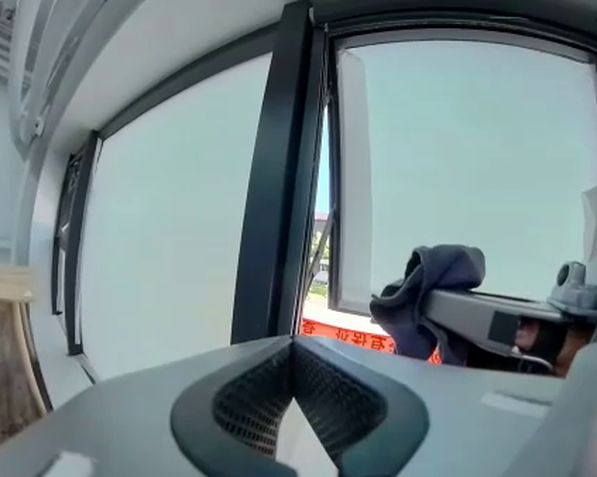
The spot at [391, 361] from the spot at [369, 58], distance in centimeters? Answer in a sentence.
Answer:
I get 68.2 centimeters.
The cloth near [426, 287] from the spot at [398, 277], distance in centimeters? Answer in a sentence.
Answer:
I get 44.8 centimeters.
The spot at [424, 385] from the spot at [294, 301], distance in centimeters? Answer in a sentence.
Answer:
I get 31.5 centimeters.
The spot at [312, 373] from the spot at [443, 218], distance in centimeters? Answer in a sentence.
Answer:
I get 55.3 centimeters.
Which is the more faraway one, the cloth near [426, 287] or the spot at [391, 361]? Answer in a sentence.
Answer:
The cloth near [426, 287] sits farther back.
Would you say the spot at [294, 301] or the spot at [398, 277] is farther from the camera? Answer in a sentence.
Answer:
The spot at [398, 277] is the farther one.
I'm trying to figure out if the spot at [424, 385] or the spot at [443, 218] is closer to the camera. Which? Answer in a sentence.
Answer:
That would be the spot at [424, 385].
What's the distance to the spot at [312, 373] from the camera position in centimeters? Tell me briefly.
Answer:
Depth: 7.2 centimeters.
